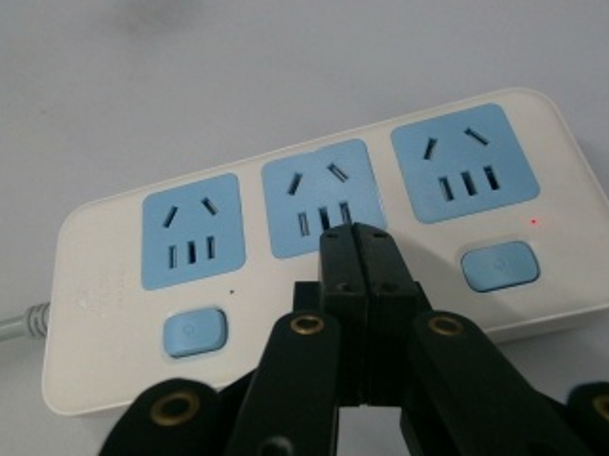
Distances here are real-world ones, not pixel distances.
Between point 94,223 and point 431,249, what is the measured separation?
109 millimetres

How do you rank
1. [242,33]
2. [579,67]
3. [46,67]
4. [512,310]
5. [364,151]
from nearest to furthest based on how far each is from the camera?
[512,310]
[364,151]
[579,67]
[242,33]
[46,67]

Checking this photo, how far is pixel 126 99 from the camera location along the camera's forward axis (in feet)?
0.665

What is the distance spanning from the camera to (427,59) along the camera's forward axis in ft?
0.556

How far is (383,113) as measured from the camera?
0.164 meters

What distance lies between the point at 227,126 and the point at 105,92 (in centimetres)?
7.7

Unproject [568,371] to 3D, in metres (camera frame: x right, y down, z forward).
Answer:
(0.075, 0.041, 0.116)

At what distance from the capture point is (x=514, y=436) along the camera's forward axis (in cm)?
4.6

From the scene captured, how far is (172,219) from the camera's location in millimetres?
132

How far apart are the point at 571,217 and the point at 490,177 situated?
0.023 metres

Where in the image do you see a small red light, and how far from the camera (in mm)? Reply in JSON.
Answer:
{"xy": [533, 221], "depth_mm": 106}

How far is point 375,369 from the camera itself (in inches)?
2.82

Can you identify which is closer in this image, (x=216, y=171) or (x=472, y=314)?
(x=472, y=314)

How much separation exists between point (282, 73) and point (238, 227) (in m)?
0.093

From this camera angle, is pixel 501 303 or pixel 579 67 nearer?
pixel 501 303

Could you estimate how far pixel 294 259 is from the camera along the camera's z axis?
0.117m

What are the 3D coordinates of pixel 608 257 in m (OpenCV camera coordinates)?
(0.074, 0.007, 0.100)

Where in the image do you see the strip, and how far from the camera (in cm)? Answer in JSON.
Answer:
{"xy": [98, 285], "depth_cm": 12.9}

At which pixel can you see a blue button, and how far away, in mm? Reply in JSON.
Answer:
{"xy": [195, 333], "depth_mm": 115}

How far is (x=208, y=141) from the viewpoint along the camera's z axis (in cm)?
18.0
